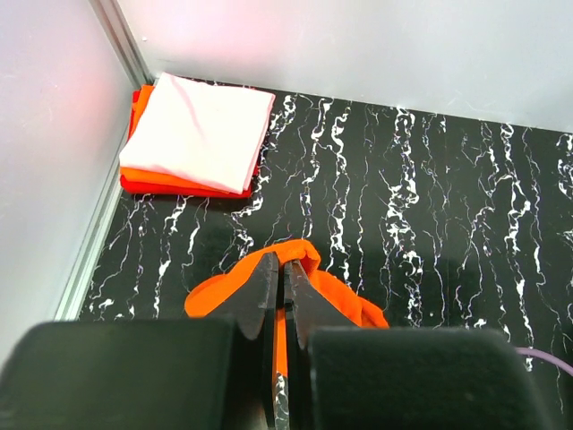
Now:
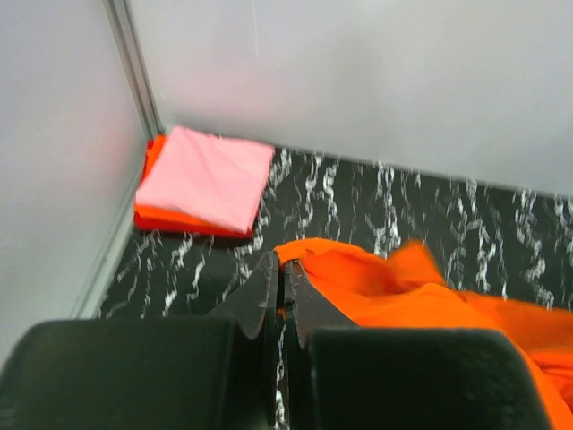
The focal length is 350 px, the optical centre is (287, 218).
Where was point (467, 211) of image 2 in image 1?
[499, 163]
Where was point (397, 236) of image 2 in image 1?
[414, 194]
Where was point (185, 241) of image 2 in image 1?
[179, 205]
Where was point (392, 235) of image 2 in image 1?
[409, 193]
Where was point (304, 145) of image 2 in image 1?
[311, 92]
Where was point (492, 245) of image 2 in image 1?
[526, 202]
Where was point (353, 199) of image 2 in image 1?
[365, 151]
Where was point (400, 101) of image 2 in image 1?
[423, 32]
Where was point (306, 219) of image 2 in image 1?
[311, 176]
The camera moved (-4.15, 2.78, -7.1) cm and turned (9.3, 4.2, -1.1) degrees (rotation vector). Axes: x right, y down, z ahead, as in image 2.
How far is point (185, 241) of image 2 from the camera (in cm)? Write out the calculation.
Match in image 1: (179, 205)
Lens distortion: small
Without the rotation = (179, 205) rotated by (-9.3, -4.2, 1.1) degrees = (149, 260)
Parallax in x = 149 - 185 = -36 px
Pixels from centre = 149 - 287 = -138 px
Depth = (focal length × move right - pixels from centre × move ahead) / parallax = (350 × (-4.15) - (-138) × (-7.1)) / (-36) = (-1452.5 - 979.8) / (-36) = -2432.3 / (-36) = 67.6 cm
